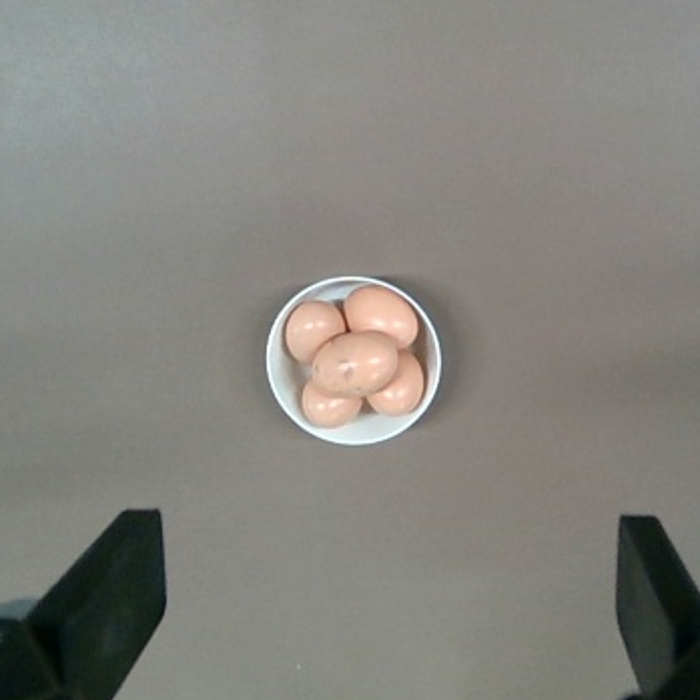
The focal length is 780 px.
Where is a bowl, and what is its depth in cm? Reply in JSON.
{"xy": [370, 428], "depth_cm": 53.7}
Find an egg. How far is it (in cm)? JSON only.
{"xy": [356, 366], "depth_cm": 48.7}
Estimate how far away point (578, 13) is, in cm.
53.0
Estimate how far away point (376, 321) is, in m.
0.514
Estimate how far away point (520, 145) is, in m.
0.544
